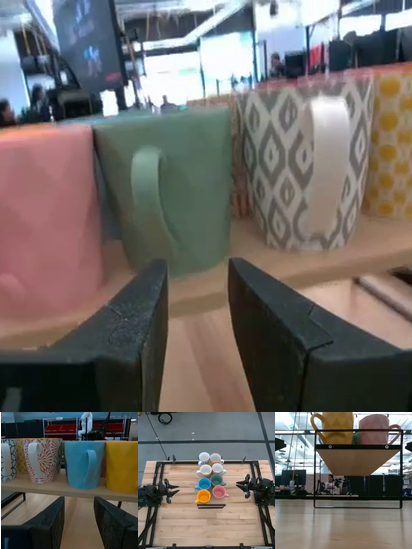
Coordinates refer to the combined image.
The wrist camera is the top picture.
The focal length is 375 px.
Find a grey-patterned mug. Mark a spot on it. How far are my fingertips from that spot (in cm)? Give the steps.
Where the fingertips would meet: at (205, 270), depth ≈ 10.9 cm
Grey-patterned mug: at (295, 172), depth ≈ 21.7 cm
Forward = object depth - fingertip depth = 21.7 - 10.9 = 10.8 cm
Right of the fingertips ≈ 6.3 cm
Down from the fingertips ≈ -3.9 cm
Distance = sqrt(forward^2 + right^2 + down^2) = sqrt(10.8^2 + 6.3^2 + (-3.9)^2) = 13.1 cm
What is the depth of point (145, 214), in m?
0.201
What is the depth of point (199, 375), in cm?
34.8
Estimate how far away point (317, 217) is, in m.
0.224
